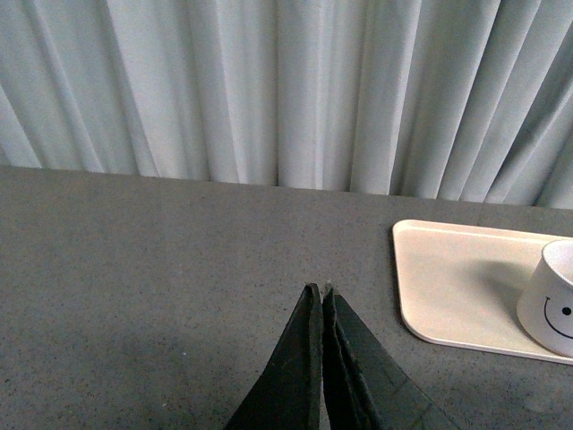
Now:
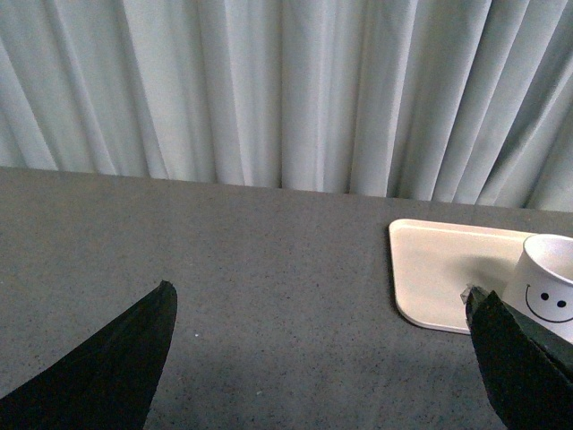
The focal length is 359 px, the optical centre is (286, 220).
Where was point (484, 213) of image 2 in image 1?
[493, 212]
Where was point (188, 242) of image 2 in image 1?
[178, 247]
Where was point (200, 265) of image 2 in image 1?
[191, 273]
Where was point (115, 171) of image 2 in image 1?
[103, 168]
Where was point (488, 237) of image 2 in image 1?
[498, 239]
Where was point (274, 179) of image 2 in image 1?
[270, 176]
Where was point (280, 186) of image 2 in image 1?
[277, 184]
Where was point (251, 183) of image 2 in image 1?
[246, 180]
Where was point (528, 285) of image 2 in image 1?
[547, 297]
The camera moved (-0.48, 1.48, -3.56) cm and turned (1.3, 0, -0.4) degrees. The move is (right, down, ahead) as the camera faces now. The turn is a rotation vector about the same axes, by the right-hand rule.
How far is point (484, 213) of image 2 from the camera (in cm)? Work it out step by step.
In image 1: (493, 212)
Lens distortion: small
With the camera's turn undone = (493, 212) rotated by (-1.3, 0, 0.4) degrees = (493, 222)
Disparity in x = 493 − 484 = 9 px, too small to triangulate
Depth by eye ≈ 63.6 cm
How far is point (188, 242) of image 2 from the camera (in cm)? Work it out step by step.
In image 1: (178, 247)
Lens distortion: small
With the camera's turn undone = (178, 247) rotated by (-1.3, 0, 0.4) degrees = (178, 254)
Disparity in y = 254 − 242 = 12 px
Pixels from centre = 254 − 220 = 34 px
Depth = (focal length × move down − pixels from centre × move ahead) / disparity = (359 × 1.48 − 34 × (-3.56)) / 12 = (531.32 − (-121.04)) / 12 = 652.36 / 12 = 54.4 cm
